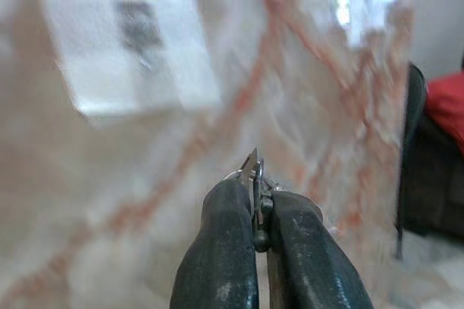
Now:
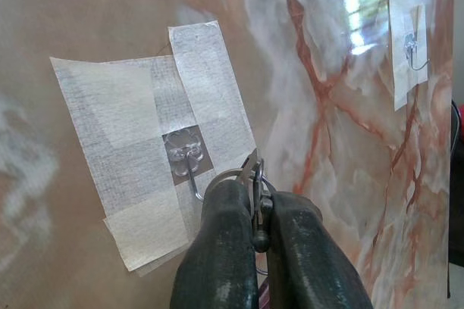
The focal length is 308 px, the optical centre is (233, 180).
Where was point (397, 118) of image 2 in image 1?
[349, 55]
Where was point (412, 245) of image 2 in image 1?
[358, 184]
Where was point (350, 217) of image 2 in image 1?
[296, 136]
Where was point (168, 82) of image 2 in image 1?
out of view
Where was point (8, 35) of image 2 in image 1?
out of view
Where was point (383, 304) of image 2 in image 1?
hidden
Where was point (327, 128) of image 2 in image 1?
[276, 44]
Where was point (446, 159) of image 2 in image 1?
[399, 112]
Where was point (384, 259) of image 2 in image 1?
[329, 187]
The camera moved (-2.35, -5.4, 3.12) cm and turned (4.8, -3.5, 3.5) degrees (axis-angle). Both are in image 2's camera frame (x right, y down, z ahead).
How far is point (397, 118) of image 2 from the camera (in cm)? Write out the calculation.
Match in image 1: (349, 55)
Lens distortion: small
Without the rotation = (349, 55) rotated by (-4.8, 3.5, -3.5) degrees = (360, 74)
Shift in y = 74 - 118 = -44 px
Pixels from centre = 74 - 180 = -106 px
Depth = (focal length × move down - pixels from centre × move ahead) / shift = (308 × (-5.4) - (-106) × 3.12) / (-44) = (-1663.2 - (-330.72)) / (-44) = -1332.48 / (-44) = 30.3 cm
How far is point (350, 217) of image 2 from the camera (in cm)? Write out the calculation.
Match in image 1: (296, 136)
Lens distortion: small
Without the rotation = (296, 136) rotated by (-4.8, 3.5, -3.5) degrees = (313, 157)
Shift in y = 157 - 217 = -60 px
Pixels from centre = 157 - 180 = -23 px
Depth = (focal length × move down - pixels from centre × move ahead) / shift = (308 × (-5.4) - (-23) × 3.12) / (-60) = (-1663.2 - (-71.76)) / (-60) = -1591.44 / (-60) = 26.5 cm
